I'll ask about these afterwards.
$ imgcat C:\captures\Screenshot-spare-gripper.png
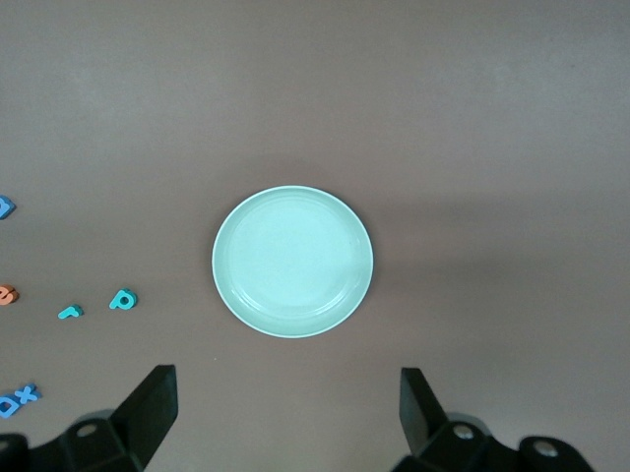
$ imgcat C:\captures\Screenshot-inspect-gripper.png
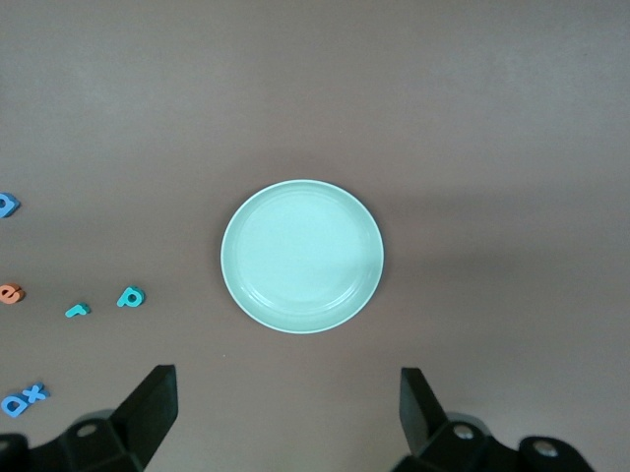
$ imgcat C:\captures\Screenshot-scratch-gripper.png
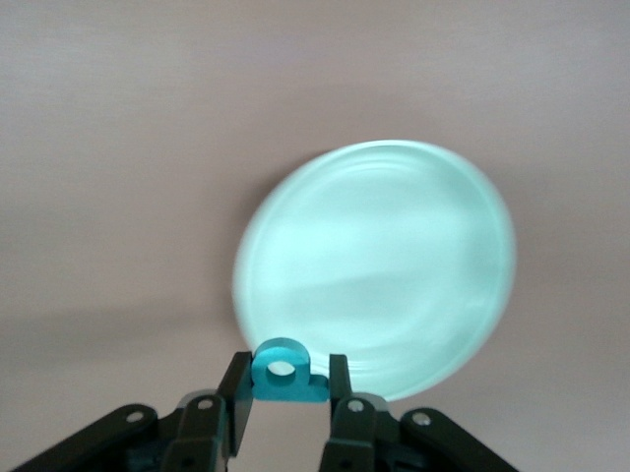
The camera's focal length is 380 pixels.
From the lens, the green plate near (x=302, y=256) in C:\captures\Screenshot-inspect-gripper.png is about 0.491 metres away.
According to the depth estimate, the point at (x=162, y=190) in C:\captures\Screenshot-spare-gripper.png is 0.469 metres from the camera.
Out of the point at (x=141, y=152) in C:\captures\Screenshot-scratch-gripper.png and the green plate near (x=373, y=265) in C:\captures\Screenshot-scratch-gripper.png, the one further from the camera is the green plate near (x=373, y=265) in C:\captures\Screenshot-scratch-gripper.png.
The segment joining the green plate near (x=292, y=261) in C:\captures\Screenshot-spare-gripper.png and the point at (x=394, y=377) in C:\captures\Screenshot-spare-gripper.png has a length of 0.231 metres.
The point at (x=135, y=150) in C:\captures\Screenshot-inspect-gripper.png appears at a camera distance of 0.449 metres.
